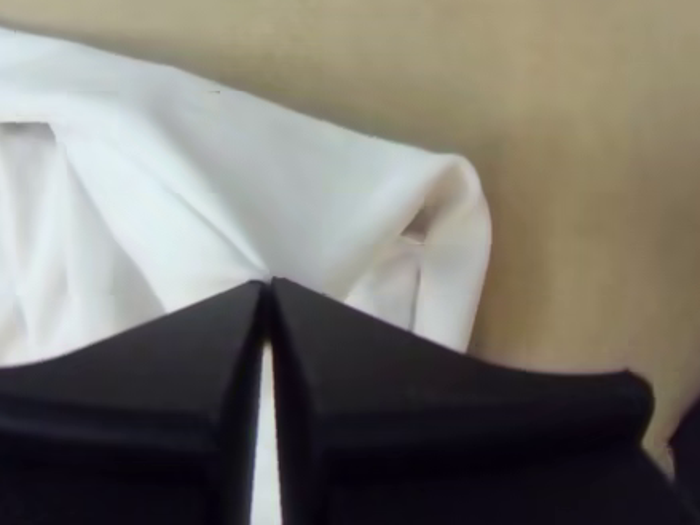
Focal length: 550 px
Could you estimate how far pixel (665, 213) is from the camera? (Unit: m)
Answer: It's 0.184 m away.
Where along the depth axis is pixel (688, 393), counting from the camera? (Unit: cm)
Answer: Close to 18.1 cm.
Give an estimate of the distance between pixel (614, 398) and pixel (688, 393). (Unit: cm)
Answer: Best guess: 18.0 cm.
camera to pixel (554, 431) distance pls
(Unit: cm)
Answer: Maybe 4.2 cm.
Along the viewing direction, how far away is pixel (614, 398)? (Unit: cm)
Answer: I'd estimate 4.4 cm.
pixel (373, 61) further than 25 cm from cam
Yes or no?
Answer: No.
